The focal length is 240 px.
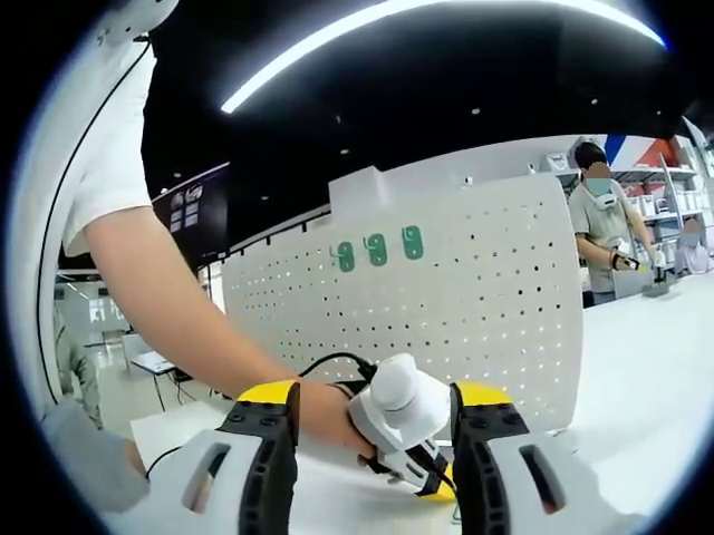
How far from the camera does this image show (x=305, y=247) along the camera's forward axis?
391mm

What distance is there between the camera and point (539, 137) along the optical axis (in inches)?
78.82

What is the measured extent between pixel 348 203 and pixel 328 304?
2829 millimetres

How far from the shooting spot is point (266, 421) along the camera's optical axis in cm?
6.8

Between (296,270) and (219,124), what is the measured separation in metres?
2.511

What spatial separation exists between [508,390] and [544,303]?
0.126m

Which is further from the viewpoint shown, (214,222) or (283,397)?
(214,222)

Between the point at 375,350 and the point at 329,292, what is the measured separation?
0.378ft

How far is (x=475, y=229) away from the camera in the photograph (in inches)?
10.72

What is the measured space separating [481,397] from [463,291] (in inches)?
8.36

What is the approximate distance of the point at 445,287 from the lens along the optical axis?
0.953 ft

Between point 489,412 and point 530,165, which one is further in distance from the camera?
point 530,165

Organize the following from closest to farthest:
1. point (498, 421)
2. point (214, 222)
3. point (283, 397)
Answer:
point (498, 421), point (283, 397), point (214, 222)

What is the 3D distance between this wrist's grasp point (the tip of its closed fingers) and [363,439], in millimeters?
102

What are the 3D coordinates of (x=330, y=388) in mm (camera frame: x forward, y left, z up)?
(198, 35, -106)

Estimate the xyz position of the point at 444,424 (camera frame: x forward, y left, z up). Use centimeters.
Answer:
(15.0, -5.9, -11.8)

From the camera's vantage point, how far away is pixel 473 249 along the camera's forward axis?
0.274 meters

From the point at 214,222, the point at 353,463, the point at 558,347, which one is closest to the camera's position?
the point at 558,347

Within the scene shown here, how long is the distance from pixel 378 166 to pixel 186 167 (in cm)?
255.9

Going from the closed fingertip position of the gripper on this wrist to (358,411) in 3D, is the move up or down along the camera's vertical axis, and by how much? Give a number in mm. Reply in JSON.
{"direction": "down", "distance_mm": 59}

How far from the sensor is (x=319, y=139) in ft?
7.933

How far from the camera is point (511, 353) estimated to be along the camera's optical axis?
0.251 metres

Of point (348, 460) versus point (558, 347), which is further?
point (348, 460)

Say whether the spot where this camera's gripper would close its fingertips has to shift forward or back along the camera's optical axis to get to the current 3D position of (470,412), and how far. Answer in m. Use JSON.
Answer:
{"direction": "back", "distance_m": 0.054}

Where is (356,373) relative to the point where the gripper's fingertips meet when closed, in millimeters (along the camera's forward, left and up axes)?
(224, 31, -105)

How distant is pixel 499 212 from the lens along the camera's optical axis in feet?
0.846

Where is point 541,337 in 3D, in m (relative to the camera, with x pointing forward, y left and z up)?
(0.233, -0.219, -0.081)
